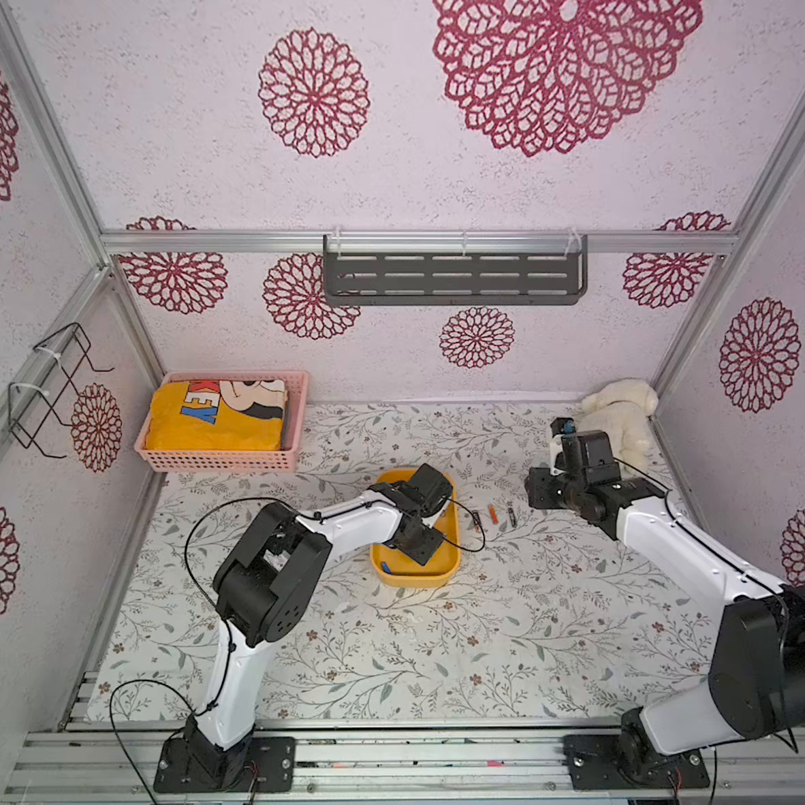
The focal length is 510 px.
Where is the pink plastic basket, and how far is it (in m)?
(195, 420), 1.097 m
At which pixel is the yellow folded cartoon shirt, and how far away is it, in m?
(248, 414), 1.124 m
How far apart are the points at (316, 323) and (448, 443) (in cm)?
39.9
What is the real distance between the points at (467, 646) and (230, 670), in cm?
43.5
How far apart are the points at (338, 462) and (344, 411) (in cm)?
15.6
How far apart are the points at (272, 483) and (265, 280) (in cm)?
42.1
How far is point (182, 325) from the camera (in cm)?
111.2
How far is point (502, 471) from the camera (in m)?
1.116
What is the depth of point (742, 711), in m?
0.462
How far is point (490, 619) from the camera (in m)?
0.904
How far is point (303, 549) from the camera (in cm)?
53.7
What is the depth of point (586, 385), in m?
1.252
